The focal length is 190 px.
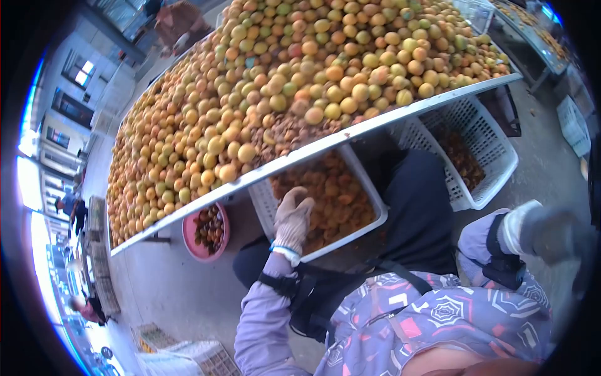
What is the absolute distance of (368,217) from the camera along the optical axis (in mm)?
670

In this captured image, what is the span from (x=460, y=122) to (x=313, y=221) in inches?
31.39

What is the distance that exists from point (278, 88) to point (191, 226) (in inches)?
37.15

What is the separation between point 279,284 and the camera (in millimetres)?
291

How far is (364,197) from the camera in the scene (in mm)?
670

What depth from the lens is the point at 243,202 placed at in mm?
846

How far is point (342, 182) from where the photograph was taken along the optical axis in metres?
0.68

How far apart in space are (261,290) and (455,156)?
0.92 metres

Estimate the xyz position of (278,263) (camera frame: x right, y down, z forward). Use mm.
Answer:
(-56, 140, 304)

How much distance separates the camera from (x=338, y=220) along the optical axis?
0.63 m

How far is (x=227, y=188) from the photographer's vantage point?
1.483ft

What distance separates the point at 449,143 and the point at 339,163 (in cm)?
53.9

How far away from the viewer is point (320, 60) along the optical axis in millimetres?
456

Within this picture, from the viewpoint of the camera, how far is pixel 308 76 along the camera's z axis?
437 millimetres

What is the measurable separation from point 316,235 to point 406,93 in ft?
1.74

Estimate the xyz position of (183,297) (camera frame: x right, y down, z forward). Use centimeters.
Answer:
(-92.9, 84.1, 97.3)

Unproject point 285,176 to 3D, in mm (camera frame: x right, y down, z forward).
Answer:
(-111, -22, 815)
